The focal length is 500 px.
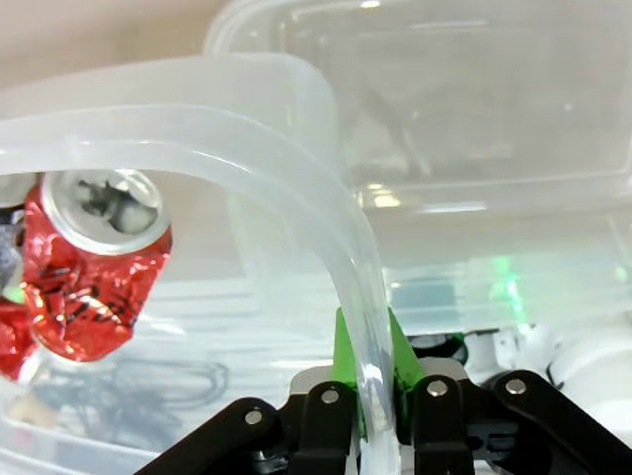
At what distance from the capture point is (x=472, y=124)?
1.066ft

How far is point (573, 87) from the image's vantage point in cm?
30.3

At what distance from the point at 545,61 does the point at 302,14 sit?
0.537ft

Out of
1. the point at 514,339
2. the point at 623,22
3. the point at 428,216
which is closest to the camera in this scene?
the point at 623,22

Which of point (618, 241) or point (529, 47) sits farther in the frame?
point (618, 241)

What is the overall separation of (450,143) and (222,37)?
6.71 inches

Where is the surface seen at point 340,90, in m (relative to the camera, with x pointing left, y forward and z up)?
(-0.015, 0.318, 0.096)

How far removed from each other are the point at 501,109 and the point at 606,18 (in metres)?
0.10

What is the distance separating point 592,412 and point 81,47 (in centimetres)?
50.2

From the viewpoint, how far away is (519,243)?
379 millimetres

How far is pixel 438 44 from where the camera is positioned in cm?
29.6

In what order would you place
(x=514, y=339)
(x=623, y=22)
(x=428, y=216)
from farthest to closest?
(x=514, y=339) → (x=428, y=216) → (x=623, y=22)

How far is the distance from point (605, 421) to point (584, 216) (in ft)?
0.60

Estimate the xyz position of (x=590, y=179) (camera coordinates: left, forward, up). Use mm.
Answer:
(-209, 342, 44)

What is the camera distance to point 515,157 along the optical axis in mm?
337

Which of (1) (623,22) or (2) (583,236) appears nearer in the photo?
(1) (623,22)

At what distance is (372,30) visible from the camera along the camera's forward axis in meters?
0.29

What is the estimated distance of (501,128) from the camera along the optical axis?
0.33 meters

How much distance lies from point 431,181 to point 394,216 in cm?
4.0

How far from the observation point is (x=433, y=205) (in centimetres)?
36.4

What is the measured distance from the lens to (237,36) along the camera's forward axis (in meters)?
0.30

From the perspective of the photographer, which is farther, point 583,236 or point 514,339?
point 514,339

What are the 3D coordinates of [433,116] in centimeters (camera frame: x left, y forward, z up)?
(-7.8, 32.4, 8.2)
